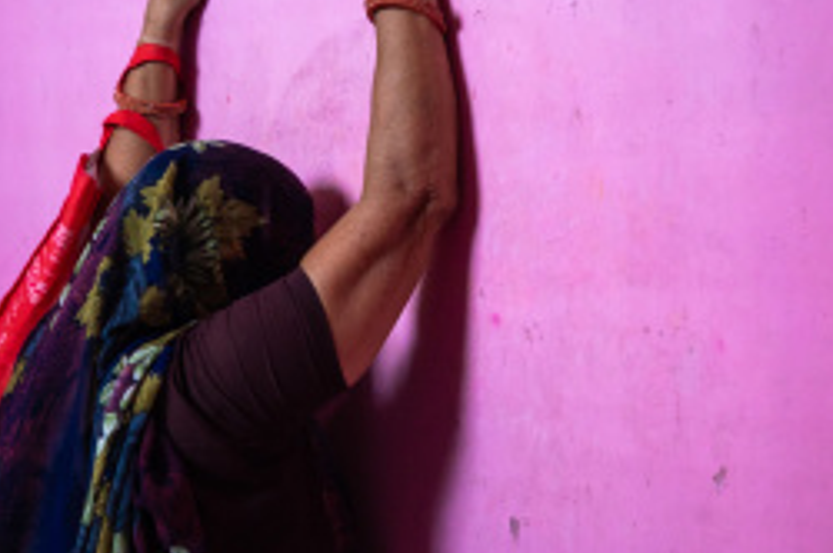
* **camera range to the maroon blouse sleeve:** 101.5 cm.
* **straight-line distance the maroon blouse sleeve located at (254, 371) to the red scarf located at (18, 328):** 44.8 cm.
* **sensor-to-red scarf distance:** 132.1 cm.
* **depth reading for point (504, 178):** 111.6 cm.
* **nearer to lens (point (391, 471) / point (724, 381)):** Point (724, 381).
